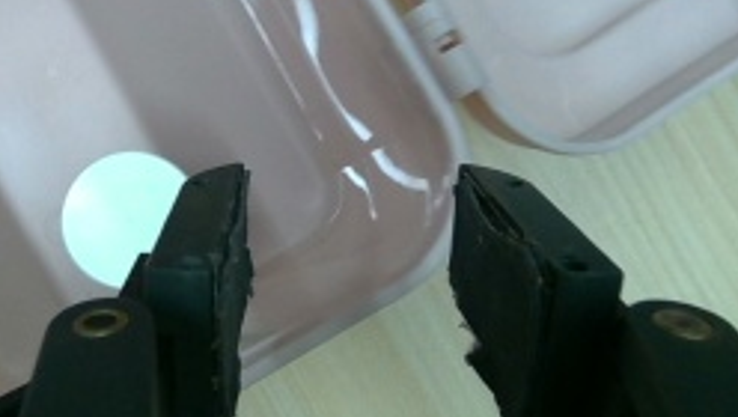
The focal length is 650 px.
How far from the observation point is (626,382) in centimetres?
7.1

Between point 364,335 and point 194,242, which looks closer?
point 194,242

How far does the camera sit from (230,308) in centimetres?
8.3

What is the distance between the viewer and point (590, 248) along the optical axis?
0.080 meters

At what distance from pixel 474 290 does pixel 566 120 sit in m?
0.071

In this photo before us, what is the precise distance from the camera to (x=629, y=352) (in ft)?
0.232

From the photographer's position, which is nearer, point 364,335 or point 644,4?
point 644,4

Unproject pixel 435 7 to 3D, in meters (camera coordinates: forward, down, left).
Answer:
(0.124, -0.038, -0.012)

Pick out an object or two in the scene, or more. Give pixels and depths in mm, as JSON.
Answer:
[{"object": "white cap", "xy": [123, 218], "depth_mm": 177}]

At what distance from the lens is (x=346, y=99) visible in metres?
0.251

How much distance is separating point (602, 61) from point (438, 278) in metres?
0.121

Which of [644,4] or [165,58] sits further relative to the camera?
[165,58]

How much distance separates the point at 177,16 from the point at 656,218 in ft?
0.682

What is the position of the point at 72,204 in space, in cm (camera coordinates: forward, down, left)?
(17.5, -0.1, 8.4)

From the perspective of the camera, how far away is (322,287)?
24.3cm

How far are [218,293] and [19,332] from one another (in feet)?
0.616

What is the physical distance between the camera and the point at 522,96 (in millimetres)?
148

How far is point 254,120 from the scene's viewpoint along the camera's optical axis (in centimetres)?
24.3
